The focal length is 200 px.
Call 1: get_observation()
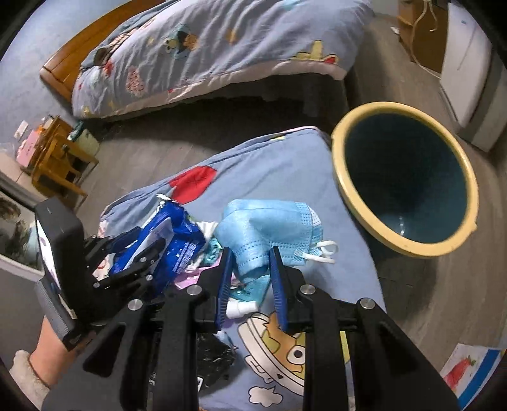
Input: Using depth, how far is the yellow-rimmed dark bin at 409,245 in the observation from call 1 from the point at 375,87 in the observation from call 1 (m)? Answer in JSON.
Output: {"estimate_m": 0.803}
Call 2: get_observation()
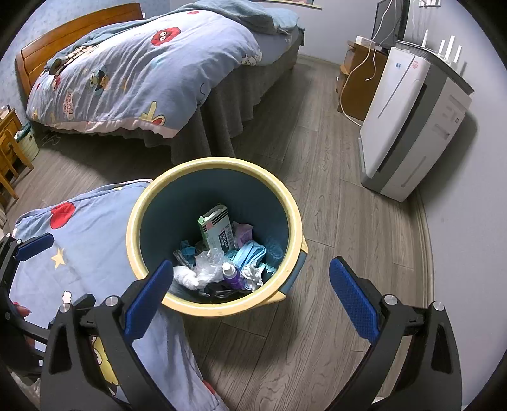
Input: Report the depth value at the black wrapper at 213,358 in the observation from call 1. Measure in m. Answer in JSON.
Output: {"estimate_m": 0.164}
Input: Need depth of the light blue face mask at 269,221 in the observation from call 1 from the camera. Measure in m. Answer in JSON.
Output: {"estimate_m": 0.130}
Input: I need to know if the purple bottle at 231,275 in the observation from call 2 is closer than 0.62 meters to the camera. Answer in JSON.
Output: {"estimate": true}
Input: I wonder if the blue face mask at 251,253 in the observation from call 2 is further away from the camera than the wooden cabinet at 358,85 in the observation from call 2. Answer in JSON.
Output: {"estimate": false}
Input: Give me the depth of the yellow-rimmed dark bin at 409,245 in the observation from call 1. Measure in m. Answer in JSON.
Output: {"estimate_m": 0.162}
